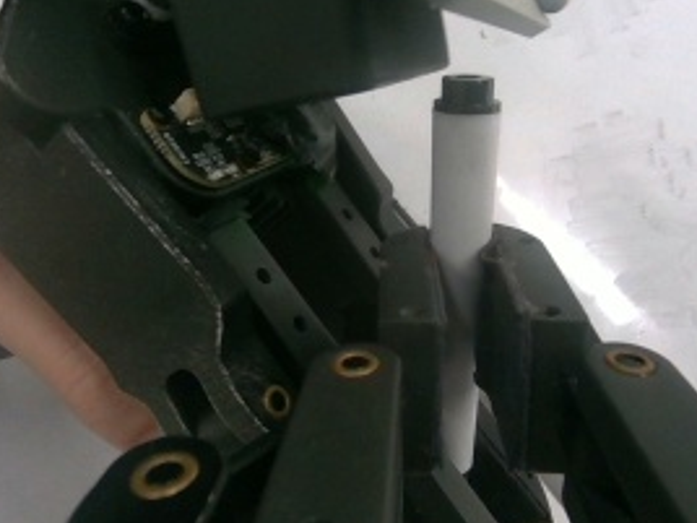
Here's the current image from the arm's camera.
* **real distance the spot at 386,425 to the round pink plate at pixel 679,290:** Can't see any round pink plate.
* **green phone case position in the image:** Not found.
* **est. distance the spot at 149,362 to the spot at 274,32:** 4cm.
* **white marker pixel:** 464,230
